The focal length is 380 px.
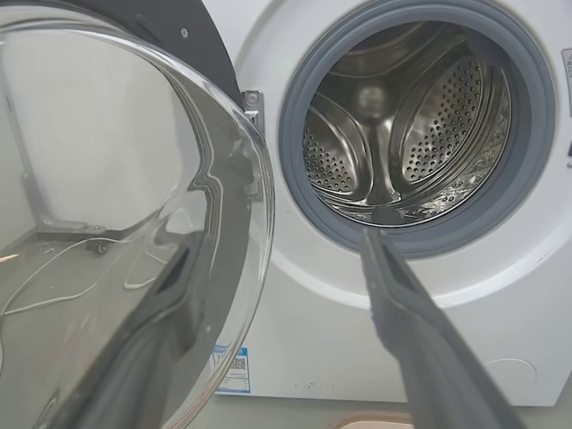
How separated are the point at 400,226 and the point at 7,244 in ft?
1.58

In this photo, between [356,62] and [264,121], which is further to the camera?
[356,62]

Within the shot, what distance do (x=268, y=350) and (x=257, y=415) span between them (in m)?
0.14

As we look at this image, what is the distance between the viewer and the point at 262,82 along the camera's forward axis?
18.66 inches

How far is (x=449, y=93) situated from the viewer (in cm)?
81.6

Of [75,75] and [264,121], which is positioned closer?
[75,75]

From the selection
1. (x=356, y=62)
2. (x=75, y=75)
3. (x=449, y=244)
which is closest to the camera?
(x=75, y=75)

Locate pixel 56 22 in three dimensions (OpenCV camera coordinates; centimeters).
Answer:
(-13.1, -10.9, 21.8)

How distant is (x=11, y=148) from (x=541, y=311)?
0.66 m

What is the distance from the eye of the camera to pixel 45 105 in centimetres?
23.0

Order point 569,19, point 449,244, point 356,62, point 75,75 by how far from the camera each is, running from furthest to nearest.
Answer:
point 356,62
point 449,244
point 569,19
point 75,75

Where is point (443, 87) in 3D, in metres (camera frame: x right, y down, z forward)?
(0.337, -0.272, 0.813)

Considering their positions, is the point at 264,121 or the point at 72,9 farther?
the point at 264,121

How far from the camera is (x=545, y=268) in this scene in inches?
20.57

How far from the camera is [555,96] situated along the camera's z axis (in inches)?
17.71

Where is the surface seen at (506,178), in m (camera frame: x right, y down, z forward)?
(0.299, -0.049, 0.511)

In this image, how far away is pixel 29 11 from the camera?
214 mm

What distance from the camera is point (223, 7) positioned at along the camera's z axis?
0.42 meters

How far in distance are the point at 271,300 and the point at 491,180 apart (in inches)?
14.30

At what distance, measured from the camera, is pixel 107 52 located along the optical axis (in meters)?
0.25

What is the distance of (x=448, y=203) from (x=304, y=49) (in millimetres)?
308

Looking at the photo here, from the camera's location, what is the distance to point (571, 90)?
441mm

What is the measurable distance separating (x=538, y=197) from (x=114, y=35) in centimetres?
52.4
